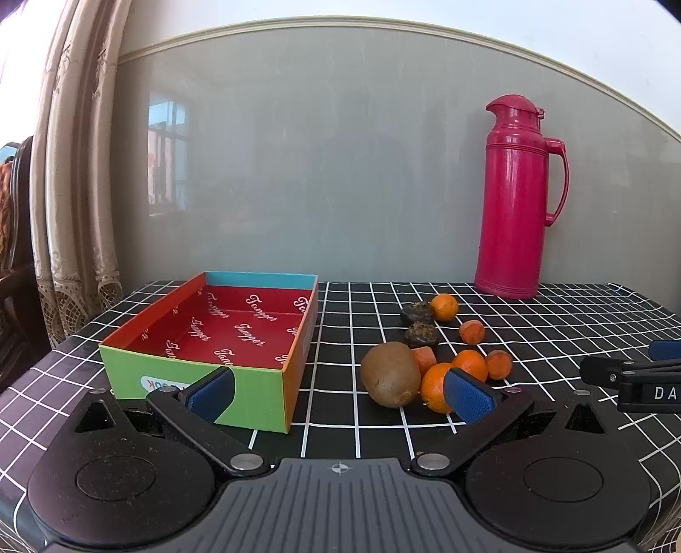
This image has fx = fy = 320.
Not the length, the width: how wide is the brown kiwi? A rough figure will do. Around 5cm across.
How far is the tall pink thermos from where the picture was taken? A rough figure will do. Around 48cm.
Which one is more distant from the lens: the open cardboard box or the brown kiwi? The open cardboard box is the farther one.
Straight-line distance, the tall pink thermos at pixel (517, 200) to the brown kiwi at pixel (390, 374)? A rough figure will do. Just about 42cm.
